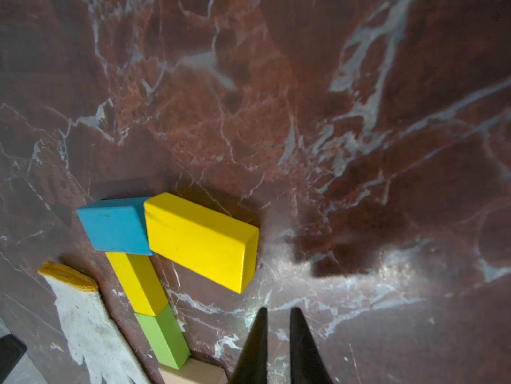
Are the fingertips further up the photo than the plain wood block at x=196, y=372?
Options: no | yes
yes
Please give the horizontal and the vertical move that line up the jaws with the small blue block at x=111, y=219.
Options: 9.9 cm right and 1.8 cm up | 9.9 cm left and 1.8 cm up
9.9 cm left and 1.8 cm up
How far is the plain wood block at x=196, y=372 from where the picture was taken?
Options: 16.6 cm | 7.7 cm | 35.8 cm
16.6 cm
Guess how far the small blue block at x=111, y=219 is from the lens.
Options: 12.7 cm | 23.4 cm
12.7 cm
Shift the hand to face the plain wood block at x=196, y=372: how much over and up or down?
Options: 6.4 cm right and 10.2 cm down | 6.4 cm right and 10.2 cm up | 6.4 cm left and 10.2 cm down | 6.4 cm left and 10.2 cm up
6.4 cm left and 10.2 cm down
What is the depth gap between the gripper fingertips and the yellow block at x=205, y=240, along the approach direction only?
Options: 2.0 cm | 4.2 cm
2.0 cm
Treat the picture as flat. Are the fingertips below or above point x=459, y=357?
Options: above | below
above
